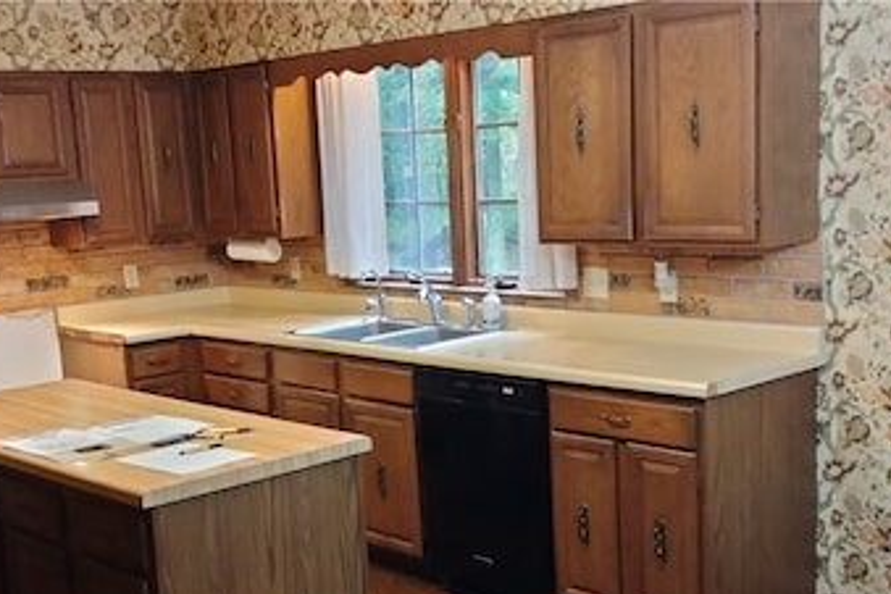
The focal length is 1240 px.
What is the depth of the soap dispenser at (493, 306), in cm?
485.2
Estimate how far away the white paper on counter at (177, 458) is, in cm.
288.1
